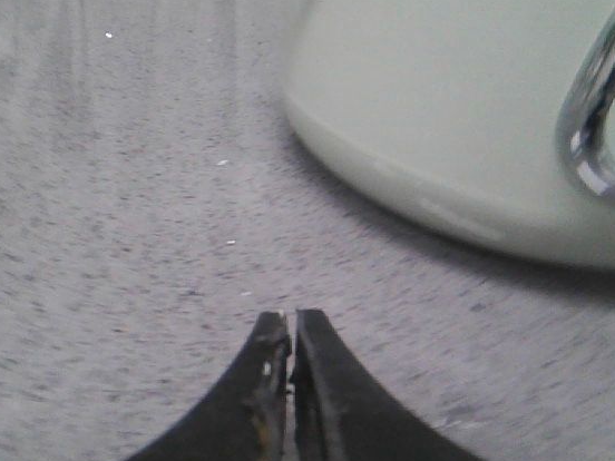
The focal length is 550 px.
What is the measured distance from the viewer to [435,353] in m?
0.189

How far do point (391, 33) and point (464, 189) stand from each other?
0.059m

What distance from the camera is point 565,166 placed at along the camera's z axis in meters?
0.173

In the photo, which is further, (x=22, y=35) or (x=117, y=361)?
(x=22, y=35)

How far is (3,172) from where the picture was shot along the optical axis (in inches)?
9.55

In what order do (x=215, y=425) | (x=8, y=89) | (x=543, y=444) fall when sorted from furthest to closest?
(x=8, y=89), (x=543, y=444), (x=215, y=425)

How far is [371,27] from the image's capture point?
19.1 centimetres

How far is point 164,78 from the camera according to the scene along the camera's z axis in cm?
35.7

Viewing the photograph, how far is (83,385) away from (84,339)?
0.060 feet

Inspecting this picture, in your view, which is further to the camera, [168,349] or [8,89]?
[8,89]

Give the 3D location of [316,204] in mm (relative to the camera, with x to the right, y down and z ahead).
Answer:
(4, -12, 255)

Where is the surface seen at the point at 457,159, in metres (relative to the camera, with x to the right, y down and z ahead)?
(0.051, -0.024, 0.190)

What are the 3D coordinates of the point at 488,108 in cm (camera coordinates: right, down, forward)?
(5.7, -3.9, 17.7)

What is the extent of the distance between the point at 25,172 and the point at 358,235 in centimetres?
15.2

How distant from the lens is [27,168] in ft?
0.809

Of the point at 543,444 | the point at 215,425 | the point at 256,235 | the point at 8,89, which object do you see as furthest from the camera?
the point at 8,89

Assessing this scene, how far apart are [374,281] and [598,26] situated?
11.1 centimetres

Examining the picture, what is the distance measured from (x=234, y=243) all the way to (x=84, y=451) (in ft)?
0.324

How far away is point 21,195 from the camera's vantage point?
230mm

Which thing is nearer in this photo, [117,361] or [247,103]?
[117,361]

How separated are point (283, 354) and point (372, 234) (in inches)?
6.04

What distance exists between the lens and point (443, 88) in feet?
0.593

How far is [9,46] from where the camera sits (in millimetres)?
367
